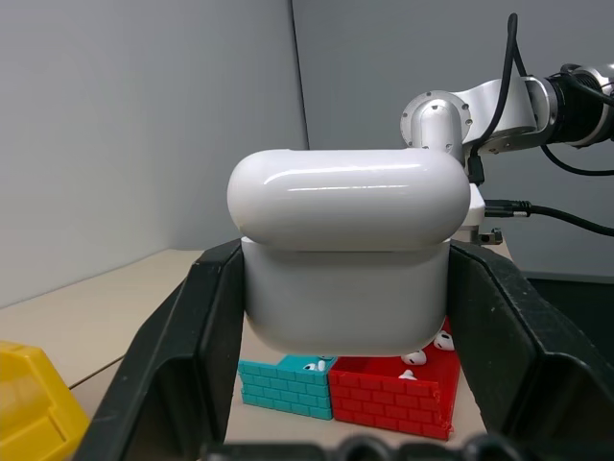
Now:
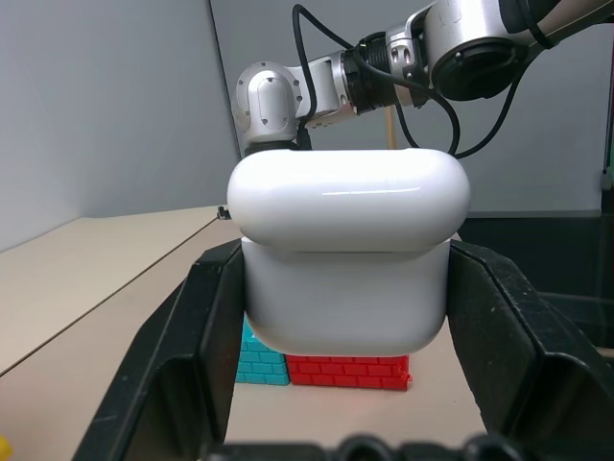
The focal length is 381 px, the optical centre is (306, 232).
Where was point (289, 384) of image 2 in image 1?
[332, 419]
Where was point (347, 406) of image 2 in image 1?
hidden
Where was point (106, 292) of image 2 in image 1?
hidden
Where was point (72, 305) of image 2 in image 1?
hidden
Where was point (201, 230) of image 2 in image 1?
hidden
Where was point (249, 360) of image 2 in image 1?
[296, 391]
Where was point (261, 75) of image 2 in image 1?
moved
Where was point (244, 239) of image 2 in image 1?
on the gripper
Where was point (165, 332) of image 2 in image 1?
on the gripper
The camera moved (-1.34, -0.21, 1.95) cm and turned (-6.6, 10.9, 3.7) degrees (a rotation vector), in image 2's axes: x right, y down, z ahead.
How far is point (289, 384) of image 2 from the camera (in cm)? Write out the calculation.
In image 1: (332, 419)
Lens distortion: small
With the camera's turn undone = (332, 419) rotated by (6.6, -10.9, -3.7) degrees = (270, 368)
Parallax in x = 270 - 289 = -19 px
Pixels from centre = 270 - 306 = -36 px
Depth = (focal length * move right - pixels from centre * move ahead) / parallax = (381 * (-1.34) - (-36) * 1.95) / (-19) = (-510.54 - (-70.2)) / (-19) = -440.34 / (-19) = 23.2 cm
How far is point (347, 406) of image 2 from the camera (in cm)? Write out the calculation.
In image 1: hidden, so can't triangulate
Estimated depth ~ 20.5 cm
